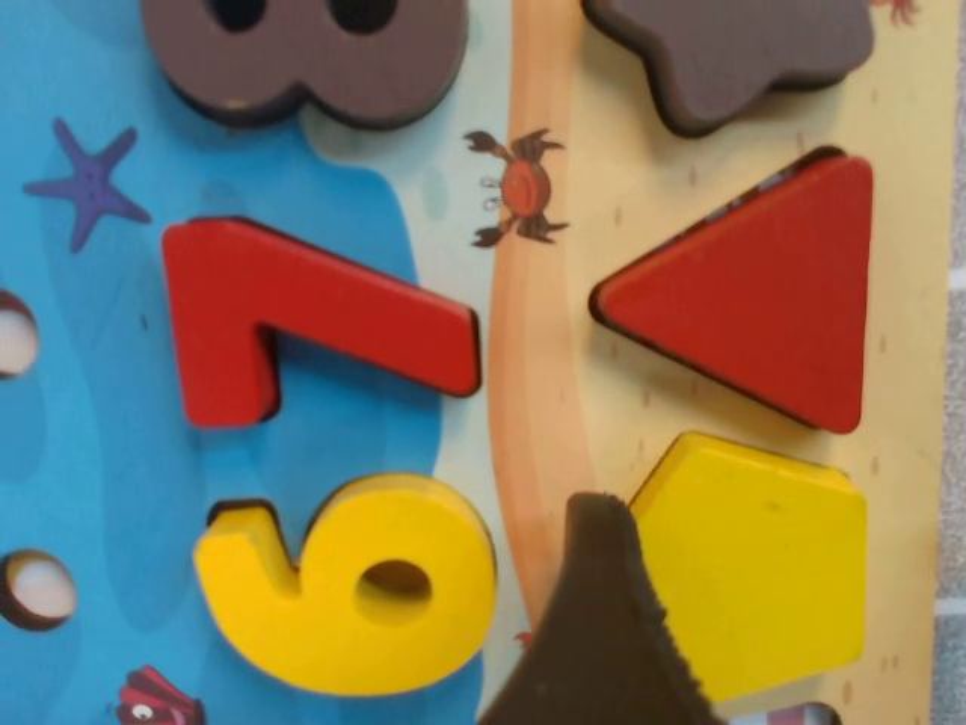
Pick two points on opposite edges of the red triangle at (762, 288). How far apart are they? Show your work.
Real size ≈ 3.2 cm
Opposite edges: (607, 279), (867, 295)
Size in pixels = sqrt((867 - 607)^2 + (295 - 279)^2) = 260 px
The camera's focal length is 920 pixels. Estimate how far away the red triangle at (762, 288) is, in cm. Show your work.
Distance = focal length * real size / size in pixels = 920 * 3.2 / 260 = 11.3 cm
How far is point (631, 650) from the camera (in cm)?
7.6
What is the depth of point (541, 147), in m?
0.117
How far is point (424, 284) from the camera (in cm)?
12.1
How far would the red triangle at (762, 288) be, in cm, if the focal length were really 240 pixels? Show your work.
Distance = focal length * real size / size in pixels = 240 * 3.2 / 260 = 3.0 cm
